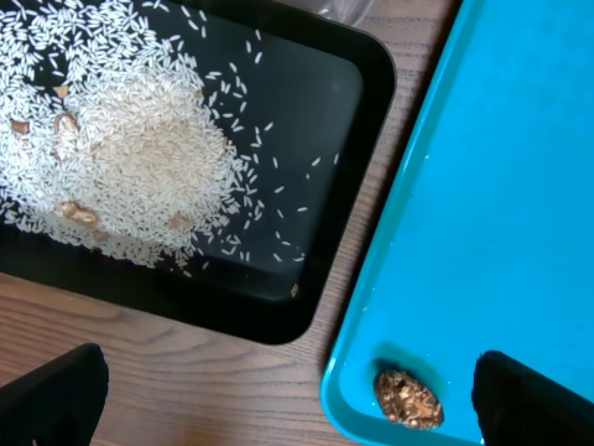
Operator: To grasp the brown food scrap @ (410, 404), what opening width is needed?
Robot: roughly 33mm
Operator: How long is it, the brown food scrap @ (410, 404)?
Robot: roughly 56mm
Operator: Could you estimate how far the brown food scrap @ (410, 404) is from the camera?
Robot: roughly 276mm
Operator: dist the brown food scrap @ (410, 404) to the teal tray @ (526, 265)?
Robot: roughly 124mm
